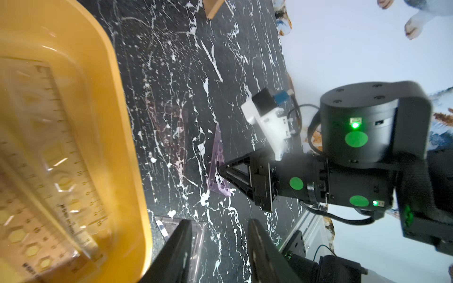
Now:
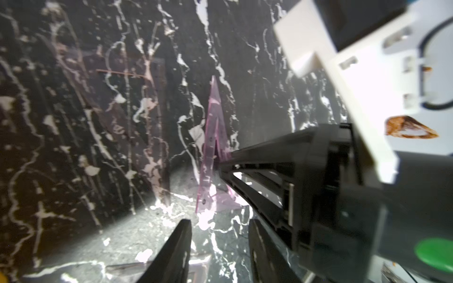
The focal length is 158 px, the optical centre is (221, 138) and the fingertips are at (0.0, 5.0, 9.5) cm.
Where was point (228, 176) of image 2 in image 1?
[223, 173]
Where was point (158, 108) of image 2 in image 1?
[183, 132]
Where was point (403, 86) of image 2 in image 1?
[284, 127]
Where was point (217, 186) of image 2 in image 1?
[210, 180]
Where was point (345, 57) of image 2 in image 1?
[265, 118]
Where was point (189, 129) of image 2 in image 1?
[197, 145]
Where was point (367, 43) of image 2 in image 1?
[270, 113]
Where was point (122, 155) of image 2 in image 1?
[166, 154]
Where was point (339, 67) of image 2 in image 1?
[263, 122]
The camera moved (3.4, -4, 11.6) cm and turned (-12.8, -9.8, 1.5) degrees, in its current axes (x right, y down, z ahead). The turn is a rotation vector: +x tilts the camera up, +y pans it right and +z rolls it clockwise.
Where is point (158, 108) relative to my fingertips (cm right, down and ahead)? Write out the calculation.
In image 1: (183, 132)
Lens distortion: small
Without the rotation = (183, 132) rotated by (12.8, 9.8, -1.5) degrees = (209, 97)
Shift in x = 209 - 158 = 51 px
Pixels from centre = 209 - 221 = -12 px
Depth = (focal length · move right - pixels from centre · move ahead) / shift = (158 · 3.4 - (-12) · 11.6) / 51 = (537.2 - (-139.2)) / 51 = 676.4 / 51 = 13.3 cm
Right of the camera ≈ -5.3 cm
Down from the camera ≈ -2.3 cm
From the fingertips = (right, down, depth) - fingertips = (-5.3, -2.3, 13.3) - (0.0, 5.0, 9.5) = (-5.3, -7.3, 3.8) cm
Would the fingertips close on that exact spot? no
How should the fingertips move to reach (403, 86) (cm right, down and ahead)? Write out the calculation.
In image 1: (284, 127)
Lens distortion: small
Without the rotation = (284, 127) rotated by (12.8, 9.8, -1.5) degrees = (321, 85)
Shift in x = 321 - 403 = -82 px
Pixels from centre = 321 - 221 = 100 px
Depth = (focal length · move right - pixels from centre · move ahead) / shift = (158 · 3.4 - 100 · 11.6) / (-82) = (537.2 - 1160) / (-82) = -622.8 / (-82) = 7.6 cm
Right of the camera ≈ 8.8 cm
Down from the camera ≈ -2.3 cm
From the fingertips = (right, down, depth) - fingertips = (8.8, -2.3, 7.6) - (0.0, 5.0, 9.5) = (8.8, -7.3, -1.9) cm
Would the fingertips close on that exact spot? no
